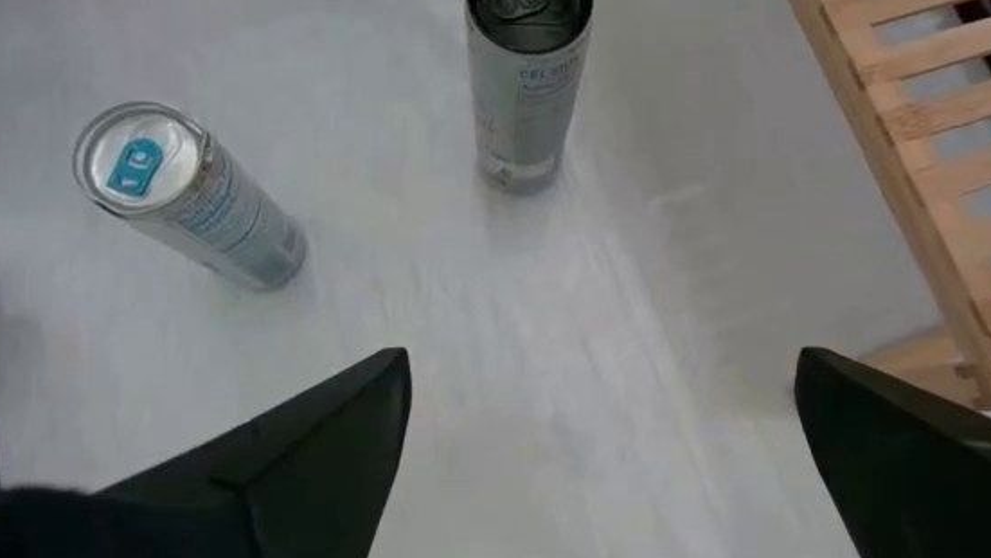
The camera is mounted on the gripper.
I need the dark can located at (524,69) at the blue can located at (189,193). Do I move it left or right in the picture?
left
Which way does the blue can located at (189,193) have to go in the picture to reach the dark can located at (524,69)? Up or down?
up
Based on the photo, is the blue can located at (189,193) too wide to grip with fingers that open to 100 mm? Answer yes or no.
No
